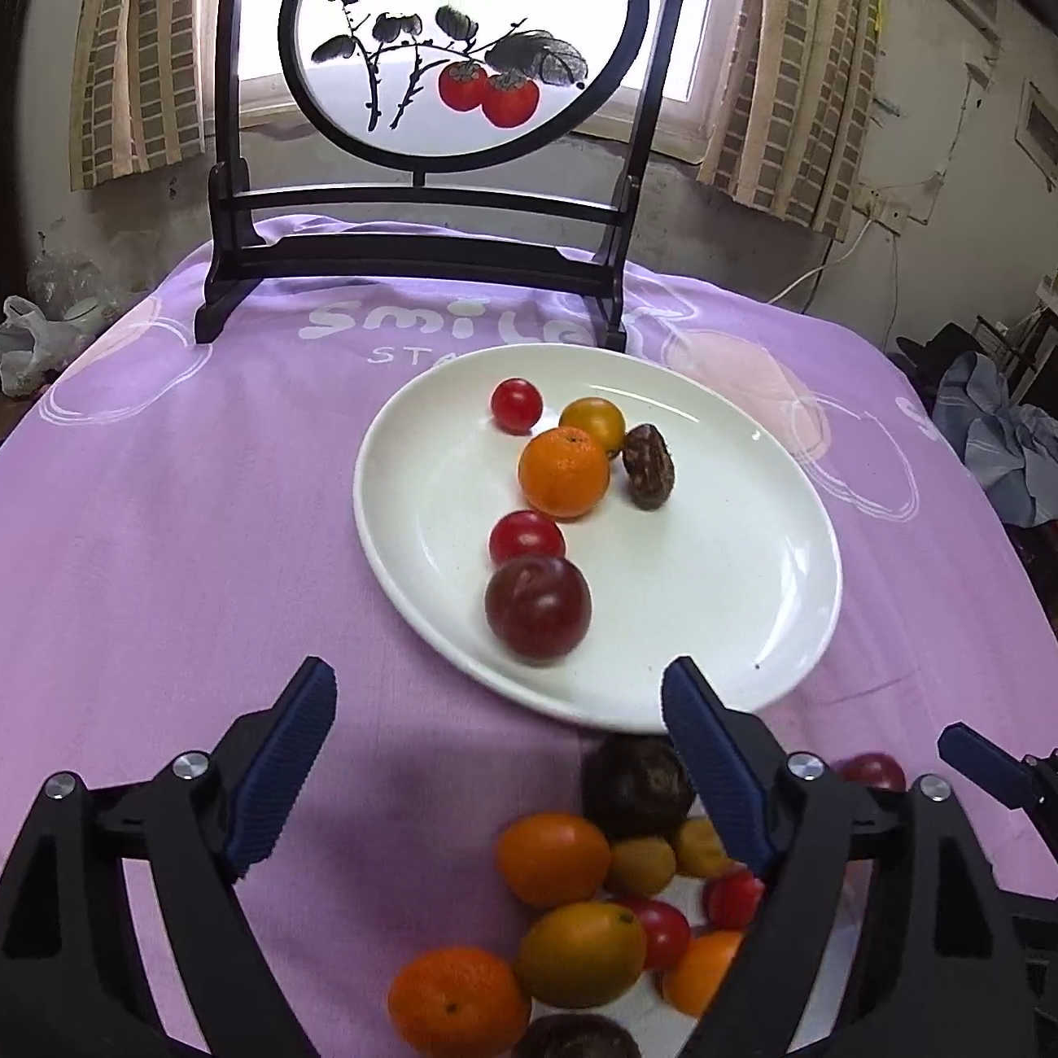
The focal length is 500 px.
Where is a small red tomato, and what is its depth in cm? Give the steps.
Pixel: (515, 402)
Edge pixels: (499, 426), (532, 385)
Apparent size = √((532 − 499)² + (426 − 385)²) = 53 px
Real size ≈ 3.0 cm
Distance = focal length × real size ÷ apparent size = 500 × 3.0 ÷ 53 = 28.3 cm
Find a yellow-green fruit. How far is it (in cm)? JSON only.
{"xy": [583, 953], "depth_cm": 10.1}
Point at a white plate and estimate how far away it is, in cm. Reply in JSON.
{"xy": [732, 578], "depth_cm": 24.1}
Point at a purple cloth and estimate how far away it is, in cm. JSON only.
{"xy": [154, 553], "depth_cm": 20.7}
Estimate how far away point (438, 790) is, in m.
0.167
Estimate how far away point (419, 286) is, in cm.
40.6
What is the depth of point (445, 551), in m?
0.230
